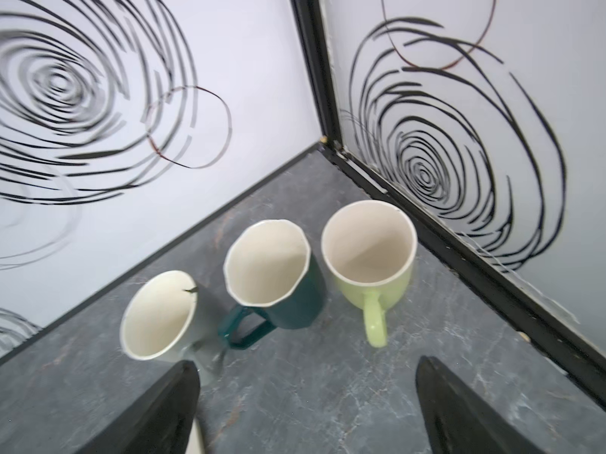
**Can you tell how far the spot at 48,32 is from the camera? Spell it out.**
Eleven inches.

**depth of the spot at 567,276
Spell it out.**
Nine inches.

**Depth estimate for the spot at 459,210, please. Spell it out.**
Thirteen inches.

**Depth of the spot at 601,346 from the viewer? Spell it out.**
Ten inches.

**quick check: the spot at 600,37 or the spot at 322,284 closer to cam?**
The spot at 600,37.

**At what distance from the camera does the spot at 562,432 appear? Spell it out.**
Eight inches.

